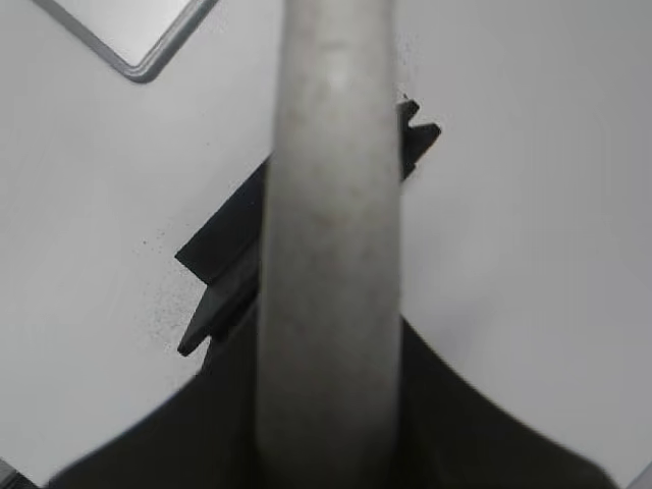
distant one of the board at pixel (132, 41), the point at (631, 440): The point at (631, 440).
distant one of the point at (553, 129), the knife at pixel (331, 234): The point at (553, 129).
distant one of the point at (318, 344), the point at (569, 207): The point at (569, 207).
the point at (556, 157) depth estimate: 13.9 inches.
the point at (553, 129) / the knife at pixel (331, 234) distance: 12.8 inches.
range the point at (577, 379) to the board at pixel (132, 41): 15.4 inches.
depth of the point at (577, 379): 15.0 inches.
